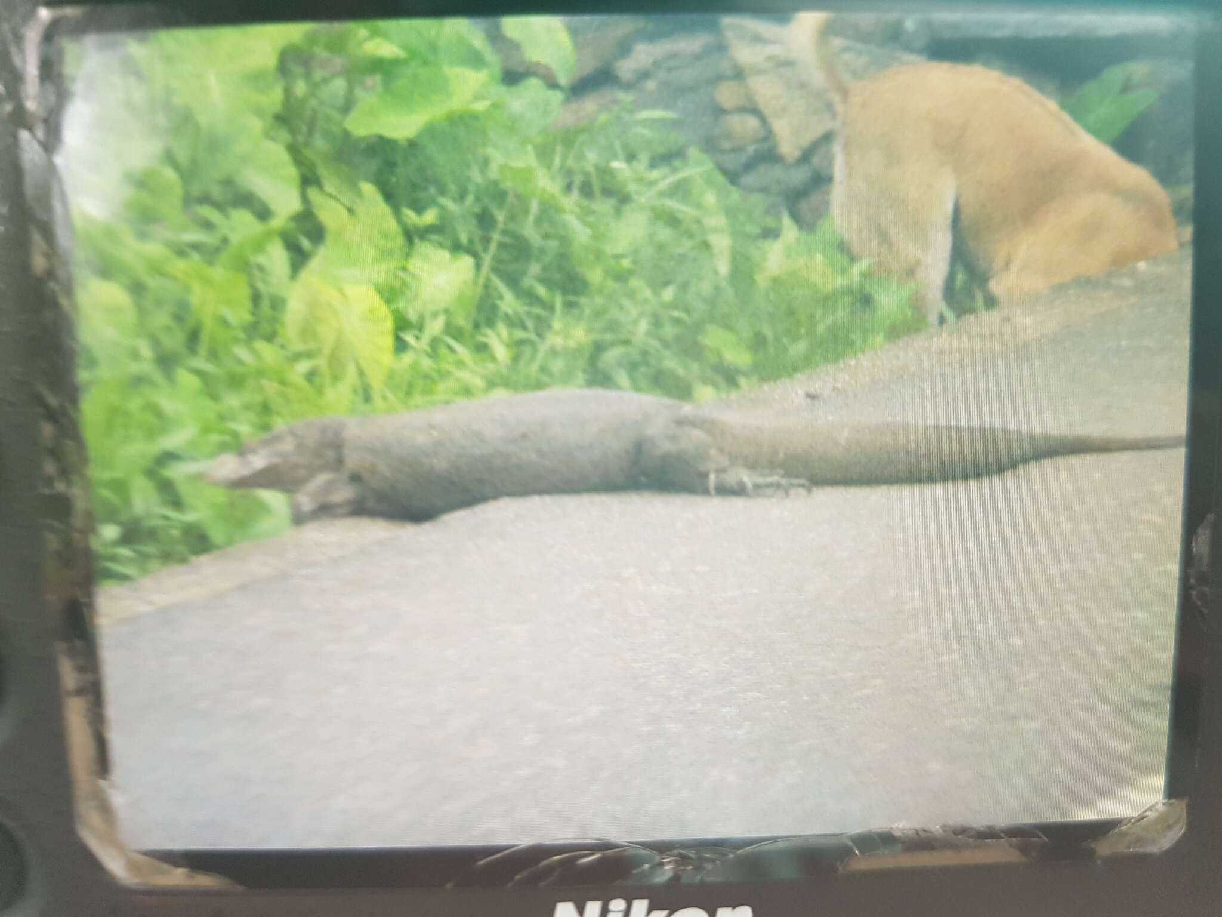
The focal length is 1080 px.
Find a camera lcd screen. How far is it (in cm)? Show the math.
Location: (630, 421)
Endpoints: (92, 438), (1187, 395)
Size in the image = √((1187 - 92)² + (438 - 395)²) = 1096 px
Actual size ≈ 6.1 cm
Depth = focal length · actual size / size in the image = 1080 · 6.1 / 1096 = 6.0 cm
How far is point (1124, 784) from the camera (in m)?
0.064
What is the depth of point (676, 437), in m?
0.059
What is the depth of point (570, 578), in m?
0.060
